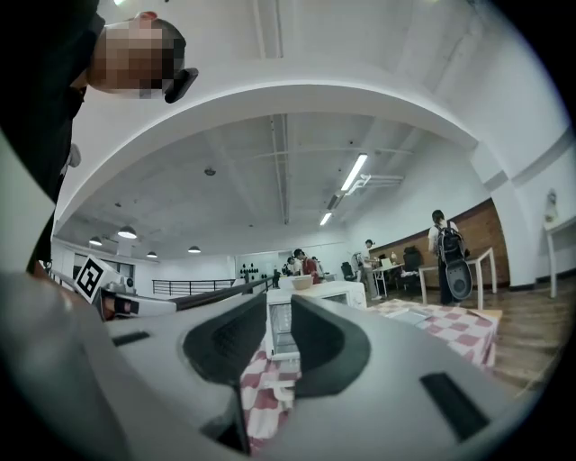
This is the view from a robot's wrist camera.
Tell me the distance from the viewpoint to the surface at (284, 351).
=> 0.46 m
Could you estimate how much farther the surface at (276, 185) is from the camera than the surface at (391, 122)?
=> 2.10 m
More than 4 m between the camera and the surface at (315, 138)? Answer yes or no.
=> no
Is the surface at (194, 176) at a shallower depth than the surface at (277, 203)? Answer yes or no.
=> yes
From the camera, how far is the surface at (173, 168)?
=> 2.54 m
